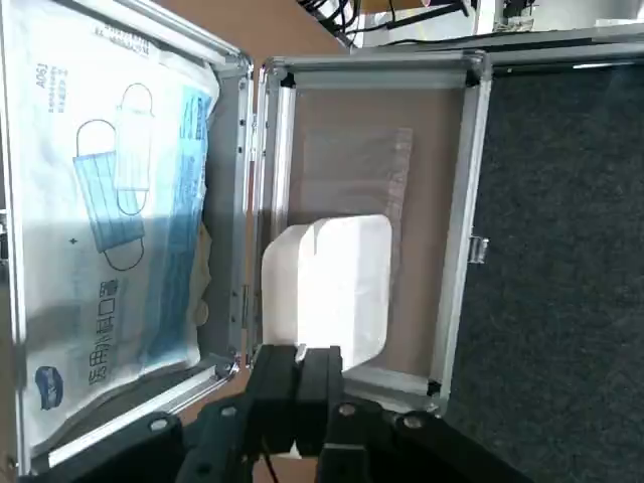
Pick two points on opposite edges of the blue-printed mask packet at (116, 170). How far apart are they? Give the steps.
True size ~ 22.9 cm
Edges: (114, 27), (121, 391)
Size in the image = sqrt((121 - 114)**2 + (391 - 27)**2) = 364 px
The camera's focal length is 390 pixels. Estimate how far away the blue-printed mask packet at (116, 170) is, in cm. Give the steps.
Depth = focal length * true size / size in the image = 390 * 22.9 / 364 = 24.5 cm
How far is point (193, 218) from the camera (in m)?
0.287
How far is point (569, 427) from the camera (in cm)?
66.4
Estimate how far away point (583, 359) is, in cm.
65.1
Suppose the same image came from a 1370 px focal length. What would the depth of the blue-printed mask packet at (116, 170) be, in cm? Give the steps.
Depth = focal length * true size / size in the image = 1370 * 22.9 / 364 = 86.2 cm
